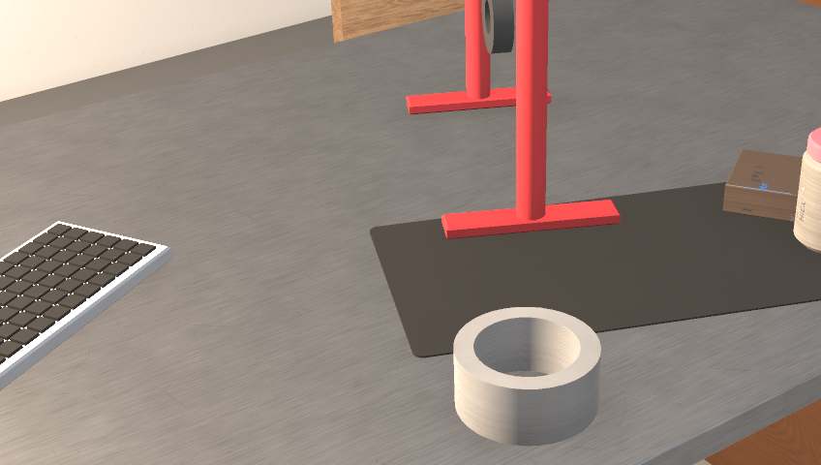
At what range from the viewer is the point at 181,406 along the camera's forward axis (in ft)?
2.997

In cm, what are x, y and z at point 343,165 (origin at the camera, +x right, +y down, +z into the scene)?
(-6.9, -6.9, 126.9)

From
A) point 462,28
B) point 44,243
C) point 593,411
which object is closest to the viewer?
point 593,411

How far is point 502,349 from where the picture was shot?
92.3 cm

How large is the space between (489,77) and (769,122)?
12.00 inches

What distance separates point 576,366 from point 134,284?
1.353 feet

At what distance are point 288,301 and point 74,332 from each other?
0.175 m

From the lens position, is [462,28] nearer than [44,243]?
No

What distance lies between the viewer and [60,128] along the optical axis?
1382mm

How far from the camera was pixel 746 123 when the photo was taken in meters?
1.321

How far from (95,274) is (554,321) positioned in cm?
40.6

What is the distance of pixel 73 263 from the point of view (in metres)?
1.075

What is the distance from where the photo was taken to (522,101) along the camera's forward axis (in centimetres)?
106.7

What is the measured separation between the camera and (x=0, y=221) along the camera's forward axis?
3.897 feet

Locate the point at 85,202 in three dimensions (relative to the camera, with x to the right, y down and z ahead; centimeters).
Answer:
(-32.0, -2.9, 121.5)

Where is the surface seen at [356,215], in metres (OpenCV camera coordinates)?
(-0.051, -0.016, 1.170)

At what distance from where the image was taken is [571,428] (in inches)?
33.85

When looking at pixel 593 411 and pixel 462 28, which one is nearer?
pixel 593 411

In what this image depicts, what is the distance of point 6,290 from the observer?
40.98 inches

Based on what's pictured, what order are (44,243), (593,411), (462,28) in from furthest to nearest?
(462,28), (44,243), (593,411)

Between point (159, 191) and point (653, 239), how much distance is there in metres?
0.487

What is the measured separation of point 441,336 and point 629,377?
152mm

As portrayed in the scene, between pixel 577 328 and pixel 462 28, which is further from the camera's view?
pixel 462 28
